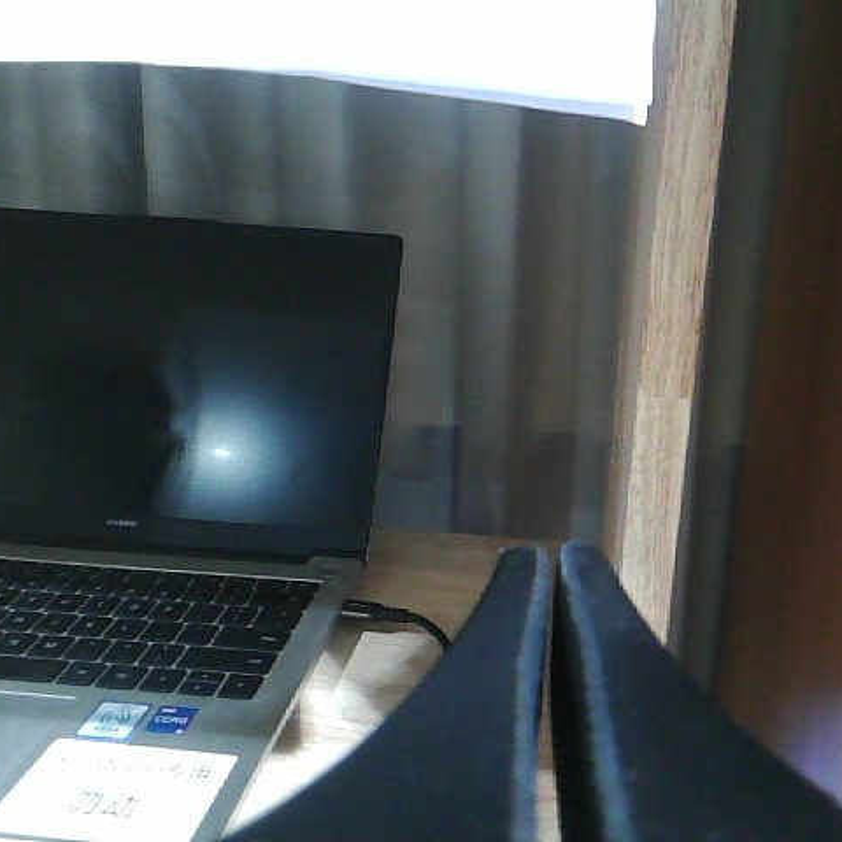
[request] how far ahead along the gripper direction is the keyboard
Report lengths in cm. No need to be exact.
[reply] 28
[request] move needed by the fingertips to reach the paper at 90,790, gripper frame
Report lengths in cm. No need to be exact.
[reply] 18 left / 20 down / 17 forward
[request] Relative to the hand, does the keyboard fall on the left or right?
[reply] left
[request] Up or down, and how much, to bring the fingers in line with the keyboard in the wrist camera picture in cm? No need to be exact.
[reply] 20 down
